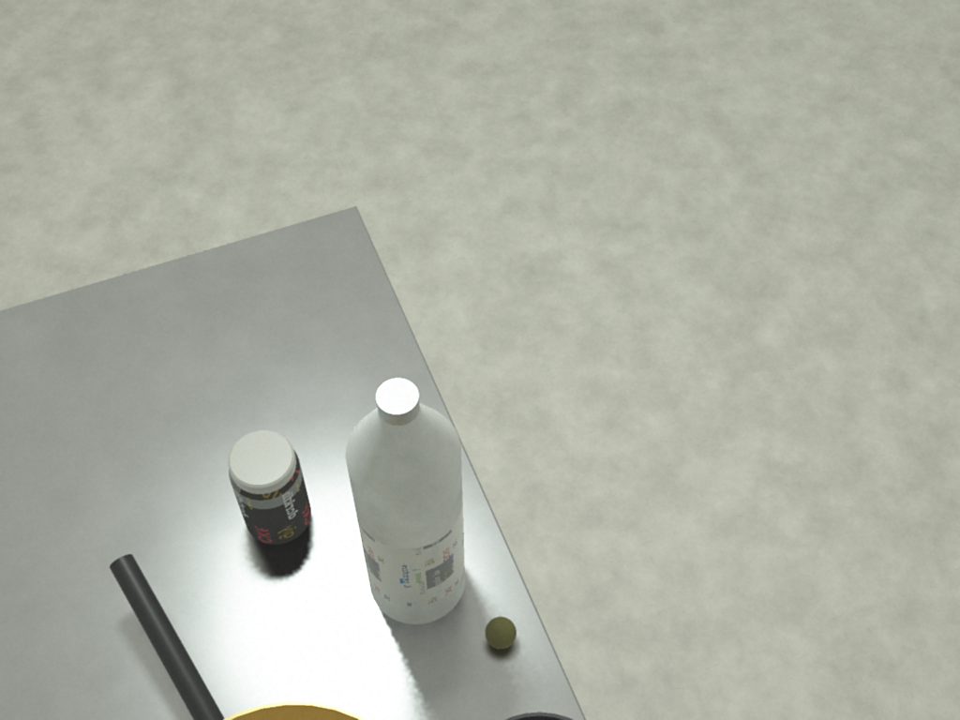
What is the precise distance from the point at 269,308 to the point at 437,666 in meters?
0.432

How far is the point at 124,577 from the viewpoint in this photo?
3.448 ft

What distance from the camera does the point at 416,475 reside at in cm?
90.1

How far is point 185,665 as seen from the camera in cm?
102.5

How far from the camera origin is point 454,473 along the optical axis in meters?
0.923

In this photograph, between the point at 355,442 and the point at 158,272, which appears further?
the point at 158,272

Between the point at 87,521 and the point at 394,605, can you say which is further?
the point at 87,521

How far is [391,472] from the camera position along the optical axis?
89.8 centimetres

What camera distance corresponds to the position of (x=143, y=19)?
2.574m

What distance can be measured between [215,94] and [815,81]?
3.932 feet

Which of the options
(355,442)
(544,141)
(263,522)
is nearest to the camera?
(355,442)

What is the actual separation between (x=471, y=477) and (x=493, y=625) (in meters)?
0.165

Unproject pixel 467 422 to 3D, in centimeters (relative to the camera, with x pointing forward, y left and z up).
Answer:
(201.7, 2.1, -10.2)

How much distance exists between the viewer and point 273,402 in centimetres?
123.4

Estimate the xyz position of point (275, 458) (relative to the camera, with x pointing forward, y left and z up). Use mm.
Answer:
(1068, 178, -86)

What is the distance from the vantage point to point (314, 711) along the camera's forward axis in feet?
3.338

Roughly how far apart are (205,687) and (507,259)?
1299 mm
